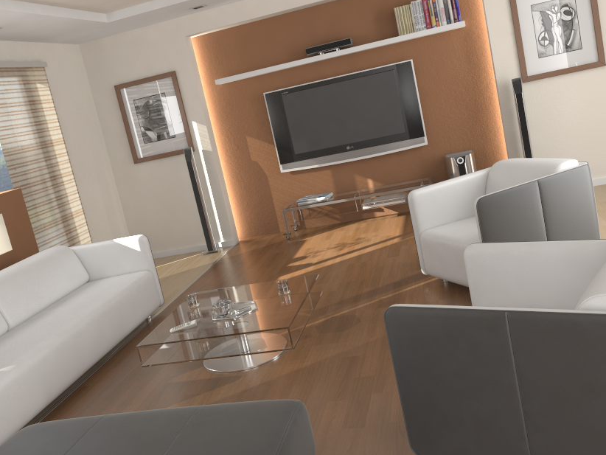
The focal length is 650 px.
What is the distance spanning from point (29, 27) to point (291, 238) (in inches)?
127

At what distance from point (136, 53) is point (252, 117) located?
1.43 metres

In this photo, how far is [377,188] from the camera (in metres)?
6.84

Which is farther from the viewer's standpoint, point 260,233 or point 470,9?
point 260,233

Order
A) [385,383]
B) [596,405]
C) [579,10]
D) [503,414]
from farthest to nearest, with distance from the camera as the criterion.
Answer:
[579,10], [385,383], [503,414], [596,405]

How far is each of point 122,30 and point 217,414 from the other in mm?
5343

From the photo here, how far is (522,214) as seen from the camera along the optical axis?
3944mm

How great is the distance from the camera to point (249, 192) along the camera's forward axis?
735cm

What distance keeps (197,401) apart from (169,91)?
14.2 ft

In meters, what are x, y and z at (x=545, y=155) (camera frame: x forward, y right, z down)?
(6.40, 2.35, -0.70)

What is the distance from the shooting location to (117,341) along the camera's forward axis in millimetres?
4498

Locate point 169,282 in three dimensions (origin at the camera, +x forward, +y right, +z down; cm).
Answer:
(620, -127, 53)

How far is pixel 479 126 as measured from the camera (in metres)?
6.70

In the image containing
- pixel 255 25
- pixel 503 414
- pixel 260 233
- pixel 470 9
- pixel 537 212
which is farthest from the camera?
pixel 260 233

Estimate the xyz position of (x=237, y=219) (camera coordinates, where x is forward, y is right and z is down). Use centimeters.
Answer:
(746, -75, -9)

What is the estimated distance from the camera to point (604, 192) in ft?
19.9

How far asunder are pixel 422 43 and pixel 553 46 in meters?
1.23

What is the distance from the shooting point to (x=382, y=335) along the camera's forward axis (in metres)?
3.86

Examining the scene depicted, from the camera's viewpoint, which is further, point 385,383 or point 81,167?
point 81,167

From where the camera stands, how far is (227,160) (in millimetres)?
7310

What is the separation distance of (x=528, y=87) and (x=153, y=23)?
3.87 m

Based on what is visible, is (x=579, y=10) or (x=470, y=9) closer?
(x=579, y=10)

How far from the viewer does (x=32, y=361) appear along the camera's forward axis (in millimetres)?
3616
